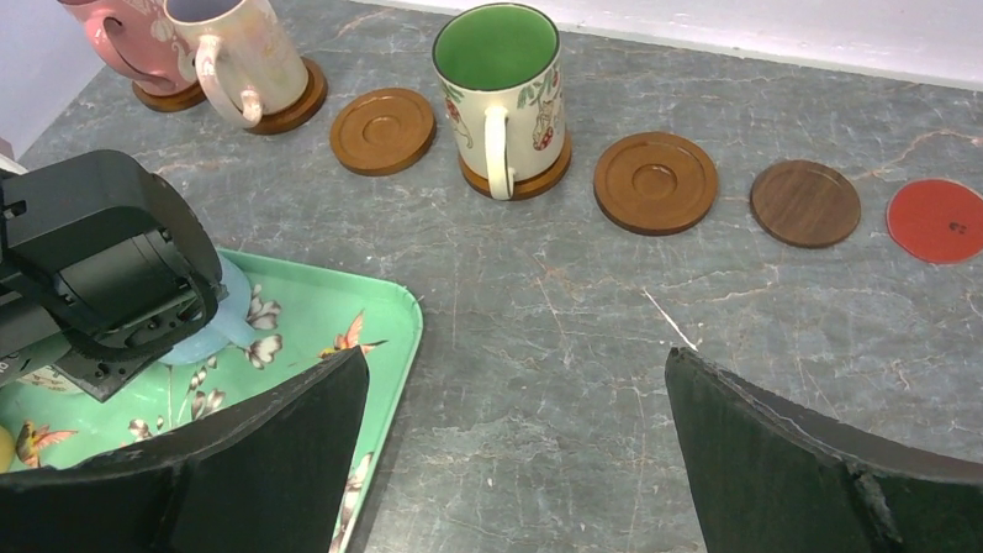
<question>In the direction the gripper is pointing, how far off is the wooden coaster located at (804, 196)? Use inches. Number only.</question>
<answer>10.9</answer>
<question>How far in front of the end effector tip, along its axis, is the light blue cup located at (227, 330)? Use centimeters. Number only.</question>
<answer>15.6</answer>
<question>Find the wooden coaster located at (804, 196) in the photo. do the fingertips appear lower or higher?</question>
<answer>lower</answer>
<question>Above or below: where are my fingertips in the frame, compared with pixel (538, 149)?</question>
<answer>below</answer>
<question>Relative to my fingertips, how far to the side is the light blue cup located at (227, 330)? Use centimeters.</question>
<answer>22.3 to the left</answer>
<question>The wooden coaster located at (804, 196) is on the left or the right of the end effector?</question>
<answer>right</answer>
